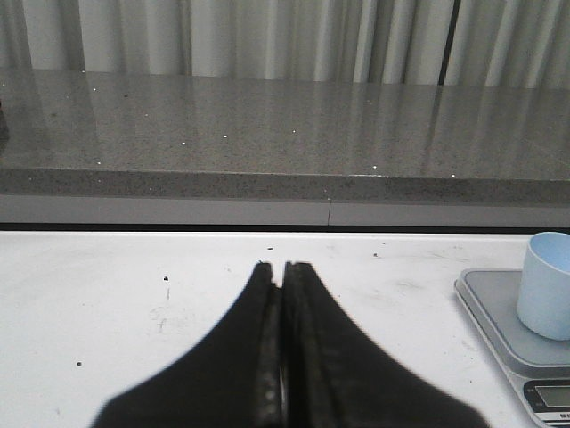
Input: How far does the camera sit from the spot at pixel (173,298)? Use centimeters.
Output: That's 51.1 cm.
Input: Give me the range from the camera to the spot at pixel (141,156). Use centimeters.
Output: Estimated at 65.0 cm.
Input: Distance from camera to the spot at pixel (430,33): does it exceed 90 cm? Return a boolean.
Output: True
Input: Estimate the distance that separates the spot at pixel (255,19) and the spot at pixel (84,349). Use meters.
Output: It's about 0.916 m.
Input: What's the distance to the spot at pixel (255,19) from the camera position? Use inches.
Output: Maybe 44.1 in.
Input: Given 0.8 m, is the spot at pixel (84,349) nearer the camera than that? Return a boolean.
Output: True
